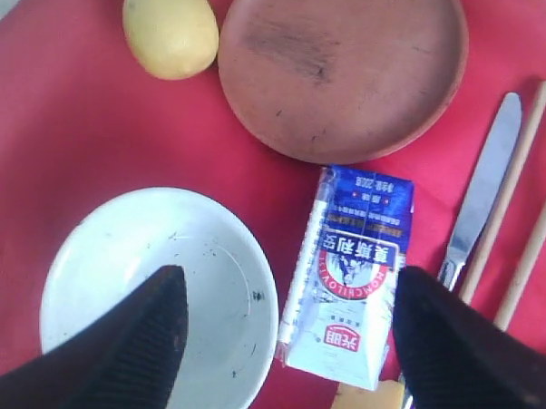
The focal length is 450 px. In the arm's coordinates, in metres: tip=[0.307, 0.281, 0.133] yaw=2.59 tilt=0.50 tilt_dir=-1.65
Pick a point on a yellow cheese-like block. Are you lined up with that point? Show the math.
Yellow cheese-like block: pixel (385, 391)
Spot straight below the gripper: (336, 260)
Gap right in the picture ≈ 0.023 m
Gap up in the picture ≈ -0.070 m
Picture right, in the arm's axes = (cos(yaw), sin(yaw)) = (cos(2.59), sin(2.59)) = (-0.852, 0.524)
Picture up, in the arm's axes = (-sin(yaw), cos(yaw)) = (-0.524, -0.852)
Move = gap right · picture right + gap up · picture up = 0.023 · (-0.852, 0.524) + (-0.070) · (-0.524, -0.852) = (0.017, 0.072) m
Target = tip + move = (0.307, 0.281) + (0.017, 0.072) = (0.324, 0.353) m
Distance to move = √(0.017² + 0.072²) = 0.074 m
Lined up (within 0.02 m)? 0.074 ≥ 0.02, so no
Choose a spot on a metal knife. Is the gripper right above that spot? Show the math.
Metal knife: pixel (494, 159)
Spot straight below the gripper: (336, 260)
Gap right in the picture ≈ 0.083 m
Gap up in the picture ≈ 0.056 m
Picture right, in the arm's axes = (cos(yaw), sin(yaw)) = (cos(2.59), sin(2.59)) = (-0.852, 0.524)
Picture up, in the arm's axes = (-sin(yaw), cos(yaw)) = (-0.524, -0.852)
Move = gap right · picture right + gap up · picture up = 0.083 · (-0.852, 0.524) + 0.056 · (-0.524, -0.852) = (-0.100, -0.004) m
Target = tip + move = (0.307, 0.281) + (-0.100, -0.004) = (0.207, 0.277) m
Distance to move = √((-0.100)² + (-0.004)²) = 0.100 m
Lined up (within 0.02 m)? 0.100 ≥ 0.02, so no
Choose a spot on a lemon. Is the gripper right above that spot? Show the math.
Lemon: pixel (170, 25)
Spot straight below the gripper: (336, 260)
Gap right in the picture ≈ -0.099 m
Gap up in the picture ≈ 0.130 m
Picture right, in the arm's axes = (cos(yaw), sin(yaw)) = (cos(2.59), sin(2.59)) = (-0.852, 0.524)
Picture up, in the arm's axes = (-sin(yaw), cos(yaw)) = (-0.524, -0.852)
Move = gap right · picture right + gap up · picture up = -0.099 · (-0.852, 0.524) + 0.130 · (-0.524, -0.852) = (0.016, -0.163) m
Target = tip + move = (0.307, 0.281) + (0.016, -0.163) = (0.323, 0.118) m
Distance to move = √(0.016² + (-0.163)²) = 0.164 m
Lined up (within 0.02 m)? 0.164 ≥ 0.02, so no
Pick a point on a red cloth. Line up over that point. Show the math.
Red cloth: pixel (93, 130)
Spot straight below the gripper: (336, 260)
Gap right in the picture ≈ -0.170 m
Gap up in the picture ≈ 0.076 m
Picture right, in the arm's axes = (cos(yaw), sin(yaw)) = (cos(2.59), sin(2.59)) = (-0.852, 0.524)
Picture up, in the arm's axes = (-sin(yaw), cos(yaw)) = (-0.524, -0.852)
Move = gap right · picture right + gap up · picture up = -0.170 · (-0.852, 0.524) + 0.076 · (-0.524, -0.852) = (0.105, -0.154) m
Target = tip + move = (0.307, 0.281) + (0.105, -0.154) = (0.412, 0.127) m
Distance to move = √(0.105² + (-0.154)²) = 0.186 m
Lined up before the move (within 0.02 m)? 0.186 ≥ 0.02, so no
